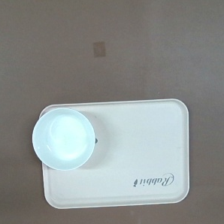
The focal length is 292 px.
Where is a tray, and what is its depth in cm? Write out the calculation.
Pixel: (155, 140)
Endpoints: (113, 102), (118, 205)
Size in pixels = √((118 − 113)² + (205 − 102)²) = 103 px
Actual size ≈ 21.9 cm
Depth = focal length × actual size ÷ size in pixels = 292 × 21.9 ÷ 103 = 62.1 cm
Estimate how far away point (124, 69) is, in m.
0.59
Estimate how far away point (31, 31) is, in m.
0.58
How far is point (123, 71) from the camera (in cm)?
59.1
